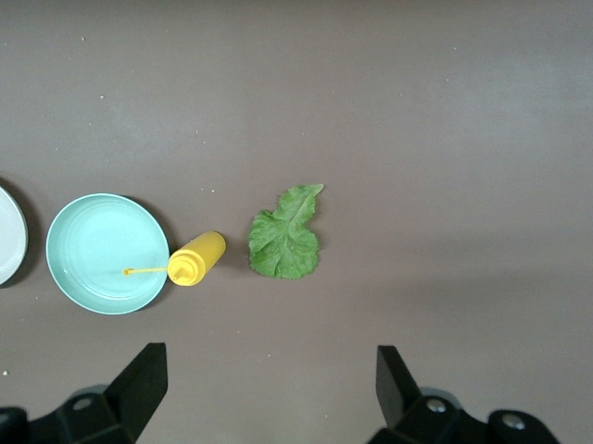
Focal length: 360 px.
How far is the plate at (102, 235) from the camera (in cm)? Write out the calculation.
Actual size ≈ 19.6 cm
Opposite edges: (107, 194), (107, 314)
Size in pixels = 314 − 194 = 120 px
Depth = focal length × actual size ÷ size in pixels = 360 × 19.6 ÷ 120 = 58.8 cm
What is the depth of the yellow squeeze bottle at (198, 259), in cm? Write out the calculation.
Actual size ≈ 4.2 cm
Opposite edges: (185, 246), (208, 269)
Size in pixels = √((208 − 185)² + (269 − 246)²) = 33 px
Depth = focal length × actual size ÷ size in pixels = 360 × 4.2 ÷ 33 = 45.8 cm
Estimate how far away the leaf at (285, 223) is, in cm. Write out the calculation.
Actual size ≈ 14.2 cm
Opposite edges: (282, 277), (287, 190)
Size in pixels = √((287 − 282)² + (277 − 190)²) = 87 px
Depth = focal length × actual size ÷ size in pixels = 360 × 14.2 ÷ 87 = 58.8 cm
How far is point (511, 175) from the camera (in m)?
0.56
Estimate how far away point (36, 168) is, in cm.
57.3
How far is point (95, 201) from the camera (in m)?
0.56
